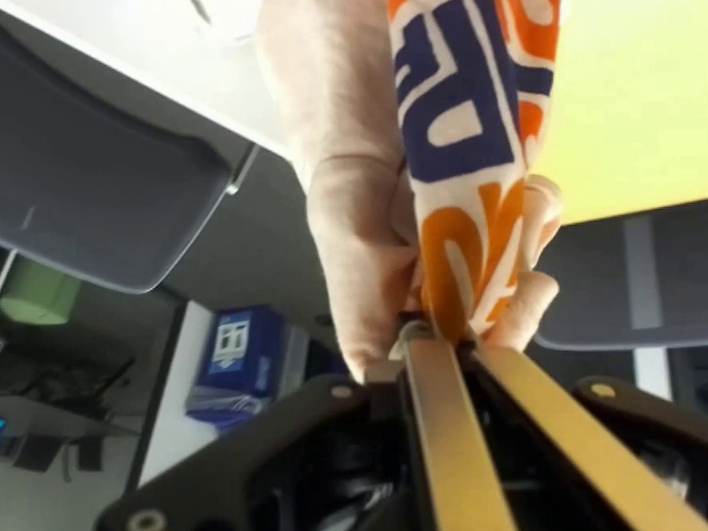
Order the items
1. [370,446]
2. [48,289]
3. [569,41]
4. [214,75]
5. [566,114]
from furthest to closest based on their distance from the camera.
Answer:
[48,289], [566,114], [569,41], [214,75], [370,446]

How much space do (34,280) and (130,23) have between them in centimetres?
225.2

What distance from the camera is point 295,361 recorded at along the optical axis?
3010 mm

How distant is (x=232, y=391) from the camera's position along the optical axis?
2.780 meters

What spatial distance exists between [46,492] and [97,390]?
2.099 feet

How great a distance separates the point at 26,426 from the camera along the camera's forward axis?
2785mm

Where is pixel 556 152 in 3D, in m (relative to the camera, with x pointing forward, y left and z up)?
(0.812, -0.272, 0.153)

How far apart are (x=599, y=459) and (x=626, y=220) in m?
0.986

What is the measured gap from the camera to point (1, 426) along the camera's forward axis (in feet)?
8.464

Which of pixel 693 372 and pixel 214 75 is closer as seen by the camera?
pixel 214 75

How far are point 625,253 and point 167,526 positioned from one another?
101.6 cm

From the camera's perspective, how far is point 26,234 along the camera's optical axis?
71.3 cm

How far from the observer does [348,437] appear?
0.111 m

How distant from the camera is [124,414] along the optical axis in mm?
3233

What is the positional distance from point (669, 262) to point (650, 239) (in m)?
0.044

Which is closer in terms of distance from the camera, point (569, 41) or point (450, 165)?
point (450, 165)

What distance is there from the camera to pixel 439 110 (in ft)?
0.465

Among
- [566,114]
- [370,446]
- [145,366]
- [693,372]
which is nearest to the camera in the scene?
[370,446]

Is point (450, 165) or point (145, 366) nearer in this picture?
point (450, 165)

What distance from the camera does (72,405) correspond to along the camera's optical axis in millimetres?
3201

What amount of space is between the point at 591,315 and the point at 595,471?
973 mm

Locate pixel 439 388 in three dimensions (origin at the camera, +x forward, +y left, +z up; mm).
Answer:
(111, -16, -23)

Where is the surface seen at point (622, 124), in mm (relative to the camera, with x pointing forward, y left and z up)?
(753, -332, 175)
